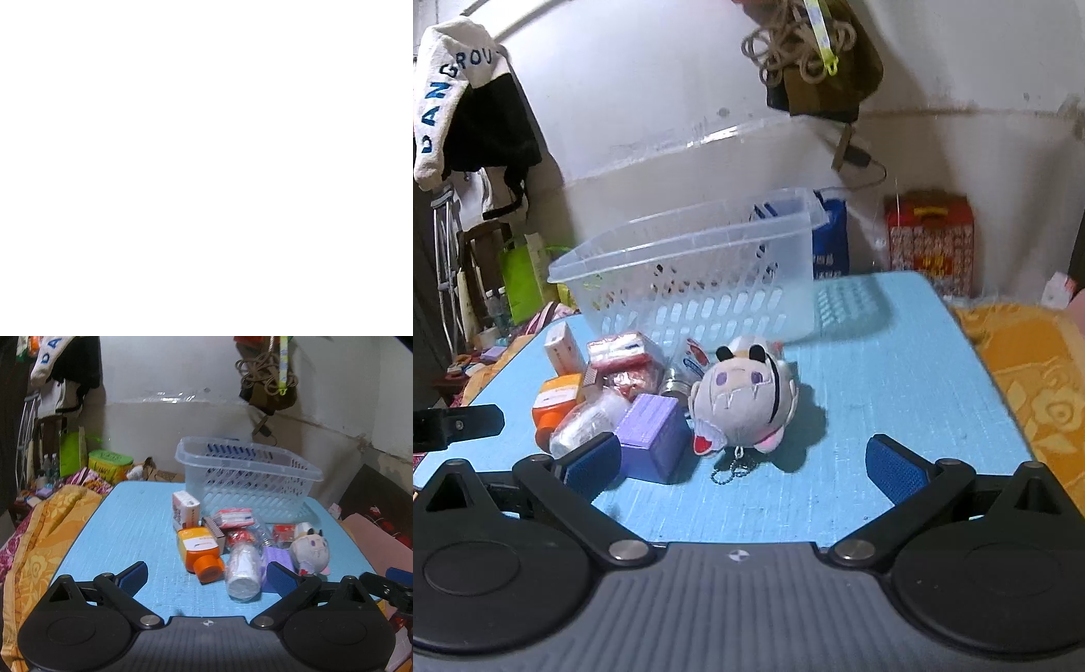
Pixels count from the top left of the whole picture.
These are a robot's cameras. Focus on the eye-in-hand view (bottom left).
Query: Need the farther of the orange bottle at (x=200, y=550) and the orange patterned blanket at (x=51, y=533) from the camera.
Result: That's the orange patterned blanket.
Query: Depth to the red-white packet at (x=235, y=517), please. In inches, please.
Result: Depth: 11.4 inches.
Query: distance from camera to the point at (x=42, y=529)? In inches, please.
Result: Close to 23.9 inches.
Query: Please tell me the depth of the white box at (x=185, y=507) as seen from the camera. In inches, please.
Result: It's 11.0 inches away.
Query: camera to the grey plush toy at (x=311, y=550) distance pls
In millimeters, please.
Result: The depth is 252 millimeters.
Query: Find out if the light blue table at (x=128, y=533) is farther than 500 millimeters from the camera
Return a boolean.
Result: false
